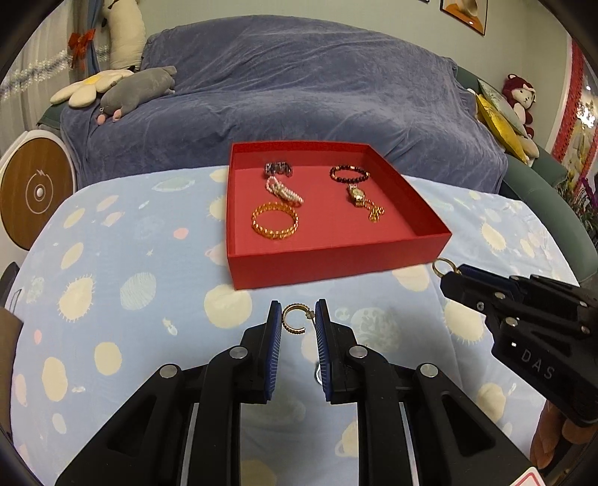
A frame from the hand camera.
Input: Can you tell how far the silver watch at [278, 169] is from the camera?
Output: Close to 359 mm.
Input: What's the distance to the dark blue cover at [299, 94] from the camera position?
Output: 818 mm, roughly.
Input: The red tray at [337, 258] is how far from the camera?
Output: About 206 mm.
